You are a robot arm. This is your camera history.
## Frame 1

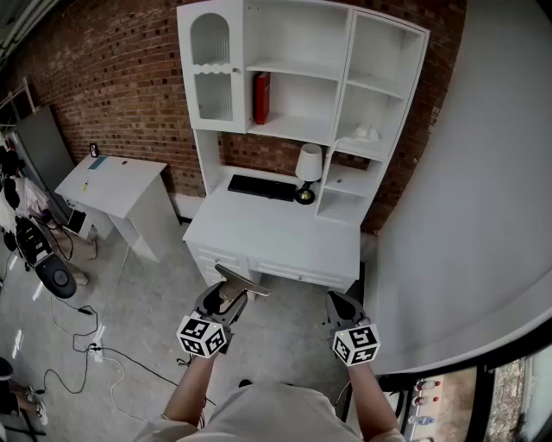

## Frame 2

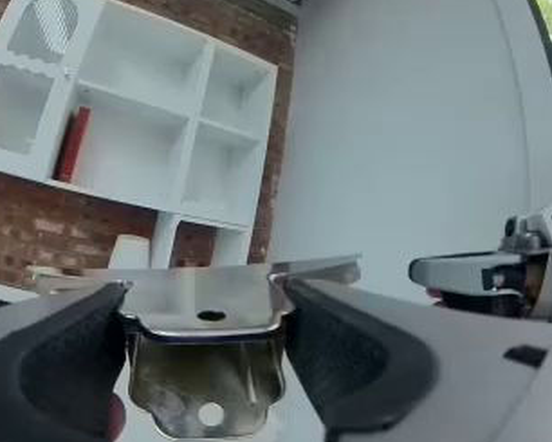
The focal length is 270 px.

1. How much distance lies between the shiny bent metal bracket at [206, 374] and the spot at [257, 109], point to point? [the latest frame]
Approximately 43 inches
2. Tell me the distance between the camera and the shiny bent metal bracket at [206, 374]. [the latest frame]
Approximately 3 inches
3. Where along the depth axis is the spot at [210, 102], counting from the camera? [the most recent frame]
Approximately 42 inches
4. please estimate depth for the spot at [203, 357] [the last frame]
Approximately 3 inches
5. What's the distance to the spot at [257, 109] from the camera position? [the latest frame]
Approximately 41 inches
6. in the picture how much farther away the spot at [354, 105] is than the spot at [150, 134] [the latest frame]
Approximately 6 inches
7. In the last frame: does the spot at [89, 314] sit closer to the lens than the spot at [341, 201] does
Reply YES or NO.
YES
